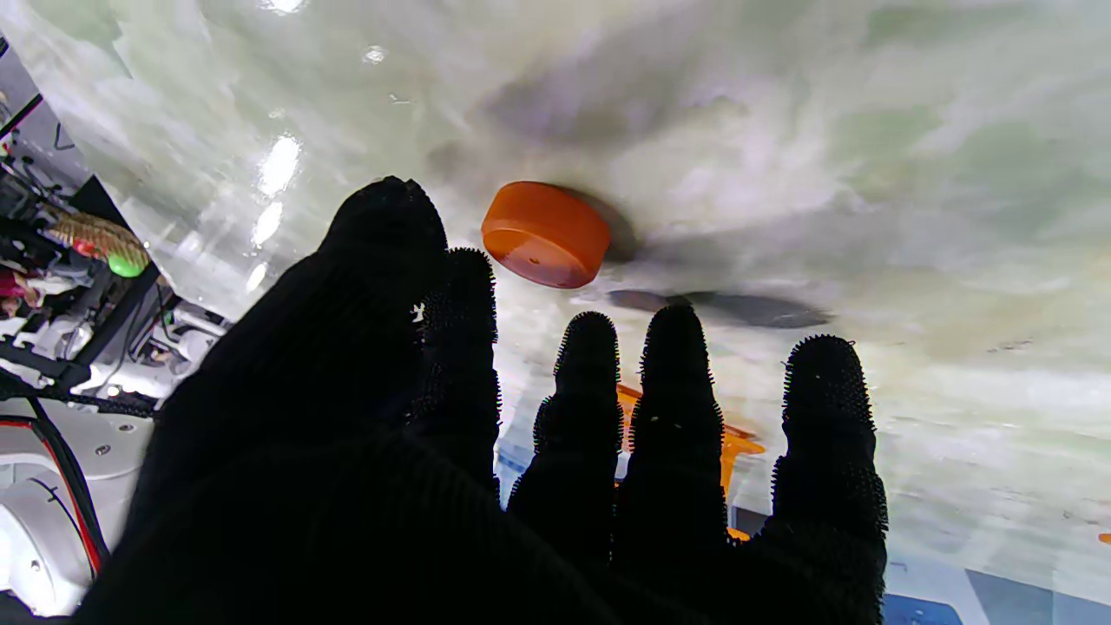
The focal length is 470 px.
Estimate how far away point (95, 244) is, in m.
1.157
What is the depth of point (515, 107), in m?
0.101
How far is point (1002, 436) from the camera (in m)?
0.158
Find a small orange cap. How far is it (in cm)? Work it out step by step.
Position in the image: (545, 233)
Endpoints: (491, 207), (601, 262)
Size in pixels = sqrt((601 - 491)^2 + (262 - 207)^2) = 123 px
True size: about 3.2 cm
Depth = focal length * true size / size in pixels = 470 * 3.2 / 123 = 12.2 cm
